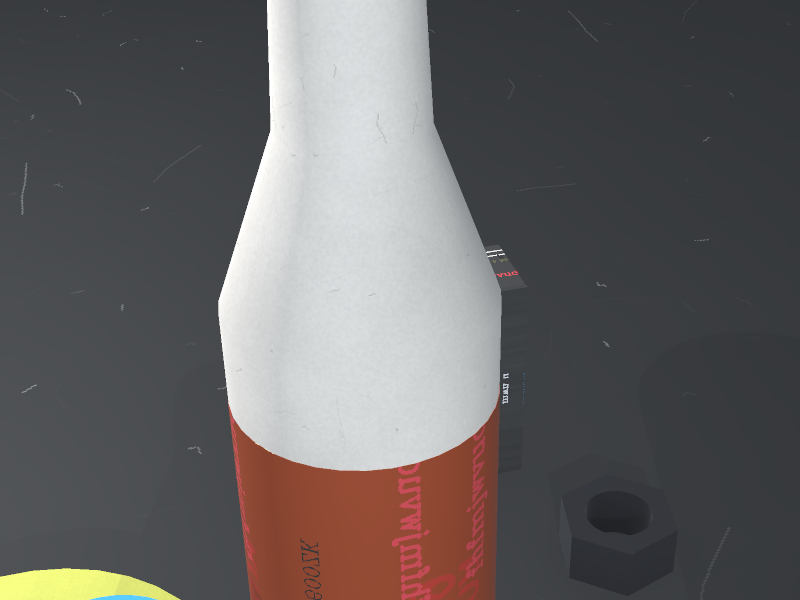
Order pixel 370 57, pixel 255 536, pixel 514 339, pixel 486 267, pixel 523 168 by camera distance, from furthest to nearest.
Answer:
pixel 523 168 → pixel 514 339 → pixel 255 536 → pixel 486 267 → pixel 370 57

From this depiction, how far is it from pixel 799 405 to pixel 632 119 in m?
0.253

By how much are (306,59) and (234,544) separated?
21.9cm

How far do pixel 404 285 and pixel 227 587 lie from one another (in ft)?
0.596

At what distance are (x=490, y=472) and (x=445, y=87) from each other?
466mm

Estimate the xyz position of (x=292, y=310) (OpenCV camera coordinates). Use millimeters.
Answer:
(-21, 2, 250)

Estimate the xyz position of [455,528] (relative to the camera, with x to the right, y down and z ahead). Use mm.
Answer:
(12, 49, 280)

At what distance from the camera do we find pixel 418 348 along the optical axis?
25.1 cm

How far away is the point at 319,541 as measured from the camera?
27.4 cm

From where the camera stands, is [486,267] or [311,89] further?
[486,267]

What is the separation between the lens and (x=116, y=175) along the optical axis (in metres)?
0.639

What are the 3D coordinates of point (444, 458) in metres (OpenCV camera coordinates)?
(0.009, 0.033, 0.267)

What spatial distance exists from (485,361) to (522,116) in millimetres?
439

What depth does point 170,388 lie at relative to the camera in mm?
485

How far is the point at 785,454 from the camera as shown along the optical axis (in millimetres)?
444

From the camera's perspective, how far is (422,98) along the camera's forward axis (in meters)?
0.244

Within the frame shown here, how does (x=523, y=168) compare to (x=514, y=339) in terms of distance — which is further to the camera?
(x=523, y=168)

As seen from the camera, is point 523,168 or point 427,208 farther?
point 523,168

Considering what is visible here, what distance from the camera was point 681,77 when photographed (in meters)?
0.729

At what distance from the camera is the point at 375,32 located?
0.230 m

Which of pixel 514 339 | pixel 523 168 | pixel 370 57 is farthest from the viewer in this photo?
pixel 523 168

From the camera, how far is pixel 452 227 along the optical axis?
254mm
